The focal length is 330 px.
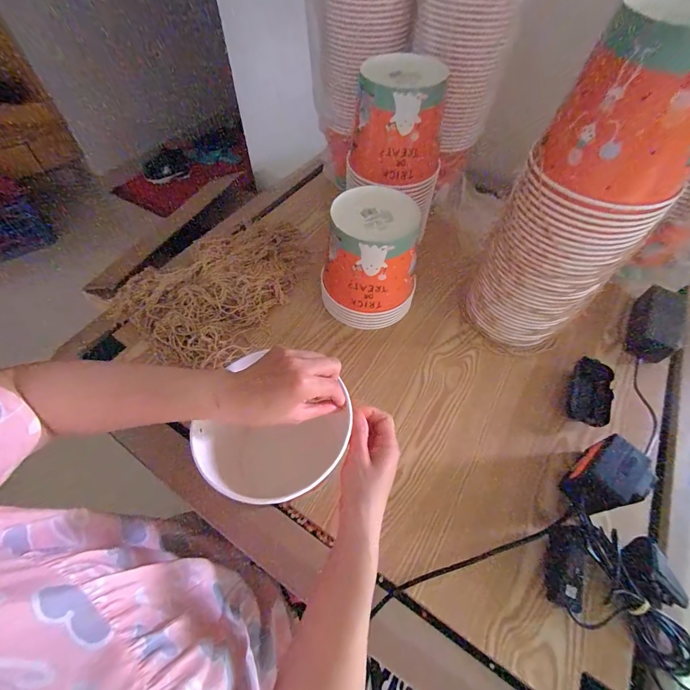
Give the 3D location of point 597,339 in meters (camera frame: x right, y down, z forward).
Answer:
(0.418, -0.009, 0.552)

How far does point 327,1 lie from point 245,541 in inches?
34.69

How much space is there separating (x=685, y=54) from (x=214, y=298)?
1.910 feet

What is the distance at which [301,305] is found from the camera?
591mm

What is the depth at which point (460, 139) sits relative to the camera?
63.7 cm

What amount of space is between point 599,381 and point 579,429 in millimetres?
85

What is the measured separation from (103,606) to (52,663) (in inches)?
2.00

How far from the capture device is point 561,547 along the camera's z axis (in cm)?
38.0

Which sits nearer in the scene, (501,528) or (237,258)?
(501,528)

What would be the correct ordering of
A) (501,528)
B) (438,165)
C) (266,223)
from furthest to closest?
1. (266,223)
2. (438,165)
3. (501,528)

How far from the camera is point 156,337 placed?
0.528 meters

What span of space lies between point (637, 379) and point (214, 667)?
65.8 centimetres

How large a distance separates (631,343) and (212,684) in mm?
696

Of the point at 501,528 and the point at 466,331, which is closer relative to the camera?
the point at 501,528

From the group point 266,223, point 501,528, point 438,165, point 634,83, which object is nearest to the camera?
point 634,83

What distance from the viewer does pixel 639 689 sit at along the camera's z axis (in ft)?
1.094

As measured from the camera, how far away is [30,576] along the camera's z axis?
24.6 cm

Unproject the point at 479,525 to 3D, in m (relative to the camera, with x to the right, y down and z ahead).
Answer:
(0.166, 0.223, 0.412)

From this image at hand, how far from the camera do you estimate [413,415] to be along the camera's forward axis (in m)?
0.493

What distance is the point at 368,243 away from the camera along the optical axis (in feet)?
1.439

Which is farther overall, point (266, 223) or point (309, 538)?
point (266, 223)

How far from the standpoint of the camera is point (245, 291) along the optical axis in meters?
0.557

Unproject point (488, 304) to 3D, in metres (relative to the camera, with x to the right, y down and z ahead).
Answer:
(0.230, -0.064, 0.534)
